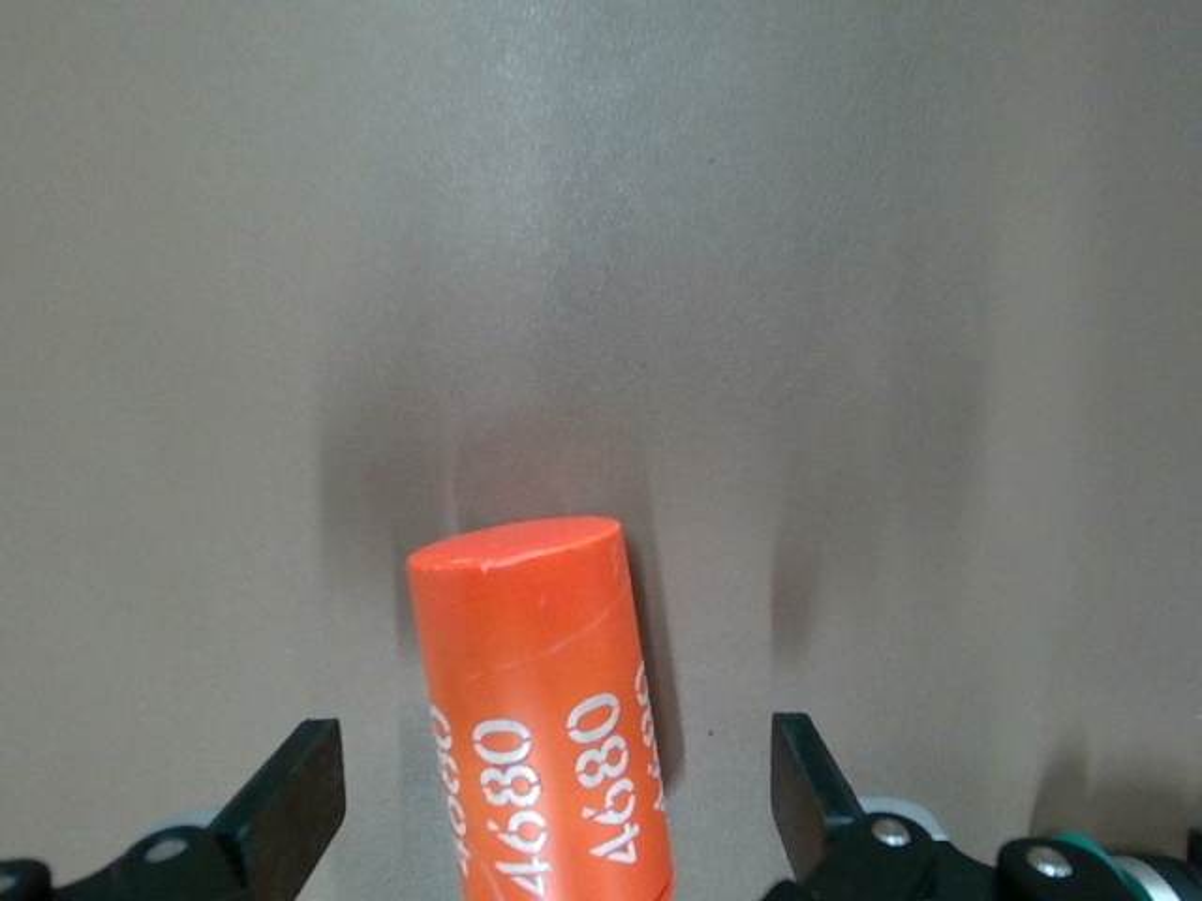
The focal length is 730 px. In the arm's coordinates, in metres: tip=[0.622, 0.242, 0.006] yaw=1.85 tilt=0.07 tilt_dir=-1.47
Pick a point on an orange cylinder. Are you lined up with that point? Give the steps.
Orange cylinder: at (536, 714)
Spot straight below the gripper: (561, 733)
Error right in the image ≈ -0.001 m
Error up in the image ≈ 0.015 m
Image right, in the arm's axes = (cos(yaw), sin(yaw)) = (cos(1.85), sin(1.85)) = (-0.276, 0.961)
Image up, in the arm's axes = (-sin(yaw), cos(yaw)) = (-0.961, -0.276)
Move = error right × image right + error up × image up = -0.001 × (-0.276, 0.961) + 0.015 × (-0.961, -0.276) = (-0.014, -0.005) m
New position = tip + move = (0.622, 0.242) + (-0.014, -0.005) = (0.608, 0.237) m
Length of the move = √((-0.014)² + (-0.005)²) = 0.015 m
Lined up (within 0.02 m)? 0.015 < 0.02, so yes
